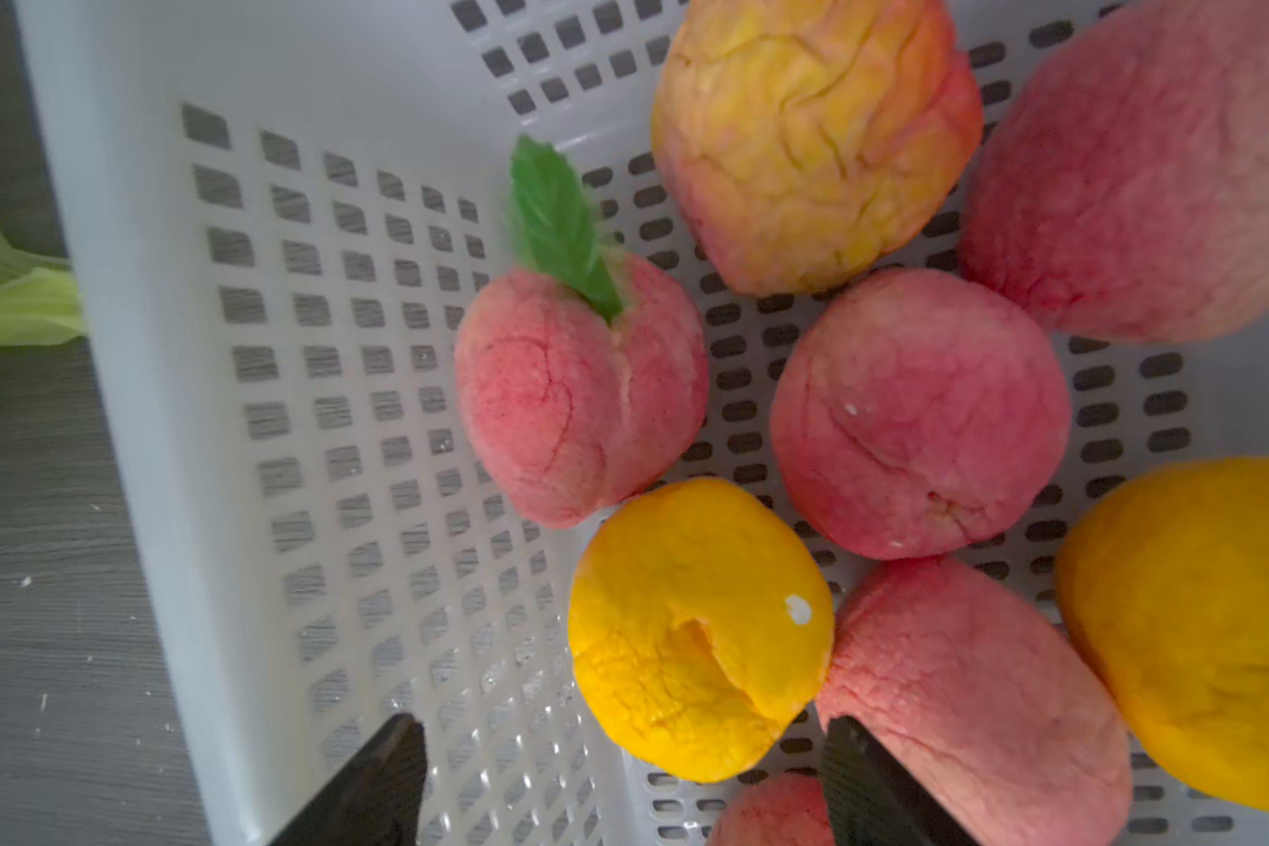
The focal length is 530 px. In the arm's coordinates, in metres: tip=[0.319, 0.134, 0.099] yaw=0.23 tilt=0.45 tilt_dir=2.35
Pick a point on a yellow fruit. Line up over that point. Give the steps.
Yellow fruit: pixel (699, 626)
Going straight down, the gripper lands at: (668, 669)
Gap right in the picture ≈ 0.007 m
Gap up in the picture ≈ 0.009 m
Picture right, in the arm's axes = (cos(yaw), sin(yaw)) = (cos(0.23), sin(0.23)) = (0.974, 0.228)
Picture up, in the arm's axes = (-sin(yaw), cos(yaw)) = (-0.228, 0.974)
Move = gap right × picture right + gap up × picture up = 0.007 × (0.974, 0.228) + 0.009 × (-0.228, 0.974) = (0.005, 0.010) m
Target = tip + move = (0.319, 0.134) + (0.005, 0.010) = (0.324, 0.144) m
Length of the move = √(0.005² + 0.010²) = 0.011 m
Lined up before moving (within 0.02 m)? 0.011 < 0.02, so yes
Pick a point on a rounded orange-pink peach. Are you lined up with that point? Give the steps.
Rounded orange-pink peach: pixel (955, 673)
Going straight down, the gripper lands at: (668, 669)
Gap right in the picture ≈ 0.063 m
Gap up in the picture ≈ 0.001 m
Picture right, in the arm's axes = (cos(yaw), sin(yaw)) = (cos(0.23), sin(0.23)) = (0.974, 0.228)
Picture up, in the arm's axes = (-sin(yaw), cos(yaw)) = (-0.228, 0.974)
Move = gap right × picture right + gap up × picture up = 0.063 × (0.974, 0.228) + 0.001 × (-0.228, 0.974) = (0.061, 0.015) m
Target = tip + move = (0.319, 0.134) + (0.061, 0.015) = (0.380, 0.149) m
Length of the move = √(0.061² + 0.015²) = 0.063 m
Lined up (within 0.02 m)? 0.063 ≥ 0.02, so no
